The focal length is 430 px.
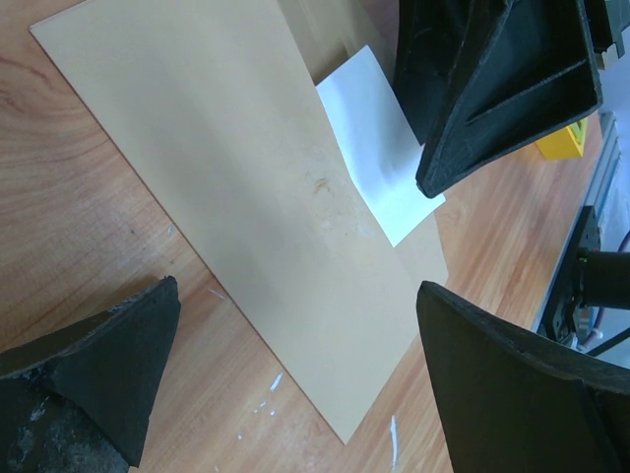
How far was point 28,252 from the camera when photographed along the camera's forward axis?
121mm

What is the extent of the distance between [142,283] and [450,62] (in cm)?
18.1

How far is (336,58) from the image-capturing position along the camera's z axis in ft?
0.699

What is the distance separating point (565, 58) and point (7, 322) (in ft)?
0.724

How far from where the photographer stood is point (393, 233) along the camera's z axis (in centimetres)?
24.6

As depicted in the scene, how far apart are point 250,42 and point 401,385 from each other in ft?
0.666

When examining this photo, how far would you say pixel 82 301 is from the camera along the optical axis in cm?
13.1

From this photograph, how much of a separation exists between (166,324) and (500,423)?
0.326 ft

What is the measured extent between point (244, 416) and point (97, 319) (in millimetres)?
96

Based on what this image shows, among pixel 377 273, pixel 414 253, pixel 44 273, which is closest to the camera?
pixel 44 273

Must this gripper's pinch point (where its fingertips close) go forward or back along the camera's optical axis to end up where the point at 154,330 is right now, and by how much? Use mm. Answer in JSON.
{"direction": "back", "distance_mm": 25}

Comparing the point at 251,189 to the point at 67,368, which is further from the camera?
the point at 251,189

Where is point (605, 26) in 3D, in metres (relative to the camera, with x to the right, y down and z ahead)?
(0.117, -0.085, 0.174)

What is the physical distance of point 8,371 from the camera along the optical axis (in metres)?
0.067

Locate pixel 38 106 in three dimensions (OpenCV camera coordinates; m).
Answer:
(-0.082, -0.038, 0.123)

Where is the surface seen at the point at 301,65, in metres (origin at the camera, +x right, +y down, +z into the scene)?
(-0.006, -0.079, 0.196)

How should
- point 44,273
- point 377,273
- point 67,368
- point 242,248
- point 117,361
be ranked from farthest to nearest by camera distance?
1. point 377,273
2. point 242,248
3. point 44,273
4. point 117,361
5. point 67,368

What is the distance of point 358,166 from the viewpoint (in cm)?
22.2

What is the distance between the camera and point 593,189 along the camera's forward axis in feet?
1.854

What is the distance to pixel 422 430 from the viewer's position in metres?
0.273

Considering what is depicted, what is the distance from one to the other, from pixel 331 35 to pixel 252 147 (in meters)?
0.079

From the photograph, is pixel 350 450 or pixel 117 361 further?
pixel 350 450

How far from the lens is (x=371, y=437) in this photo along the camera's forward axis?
0.236 m

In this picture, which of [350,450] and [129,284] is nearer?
[129,284]

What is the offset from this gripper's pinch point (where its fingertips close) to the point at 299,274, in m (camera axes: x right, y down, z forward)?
(0.000, -0.001, 0.047)

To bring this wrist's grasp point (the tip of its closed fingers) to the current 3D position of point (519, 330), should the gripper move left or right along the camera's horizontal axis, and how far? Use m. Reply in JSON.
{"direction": "right", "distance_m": 0.055}

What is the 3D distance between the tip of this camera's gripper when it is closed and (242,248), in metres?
0.036
